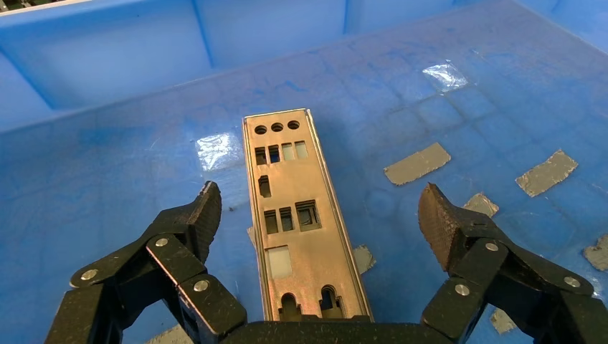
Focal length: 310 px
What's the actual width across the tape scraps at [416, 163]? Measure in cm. roughly 1.7 cm
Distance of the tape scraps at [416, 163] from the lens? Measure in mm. Maybe 209 mm.
